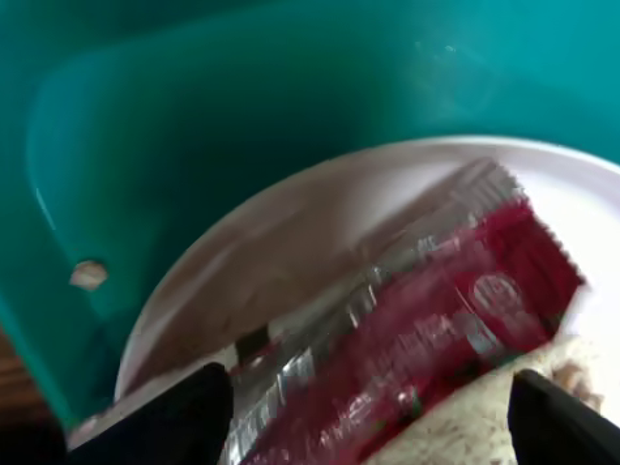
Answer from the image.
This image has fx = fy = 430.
How much approach distance remains between the fingertips and the teal tray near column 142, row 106 in inches?
About 1.7 in

State the lateral offset of the teal tray with respect to the gripper tips. Give it in inches.
2.3 in left

In the picture from the camera on the wrist, what's the up/down difference between the teal tray and the gripper's direction line in inches?
2.1 in up

